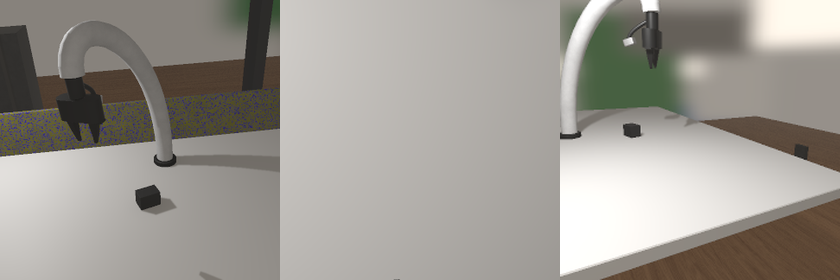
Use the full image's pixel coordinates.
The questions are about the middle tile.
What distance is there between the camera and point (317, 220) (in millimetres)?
427

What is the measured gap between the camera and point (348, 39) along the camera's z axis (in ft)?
1.154

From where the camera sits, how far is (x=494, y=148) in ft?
1.308

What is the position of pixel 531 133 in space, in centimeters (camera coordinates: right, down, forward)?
(13.2, -0.8, 39.3)

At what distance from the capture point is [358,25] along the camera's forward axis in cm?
34.7

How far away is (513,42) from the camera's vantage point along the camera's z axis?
35.5 cm

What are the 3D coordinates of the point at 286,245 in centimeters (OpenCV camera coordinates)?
(-16.1, 12.5, 43.8)

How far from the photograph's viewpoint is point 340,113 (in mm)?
380

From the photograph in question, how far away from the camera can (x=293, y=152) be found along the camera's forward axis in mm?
395

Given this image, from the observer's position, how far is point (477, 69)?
36.5 cm

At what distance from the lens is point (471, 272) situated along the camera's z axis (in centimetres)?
46.1

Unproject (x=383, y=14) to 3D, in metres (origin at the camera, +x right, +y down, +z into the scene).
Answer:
(-0.037, -0.129, 0.343)
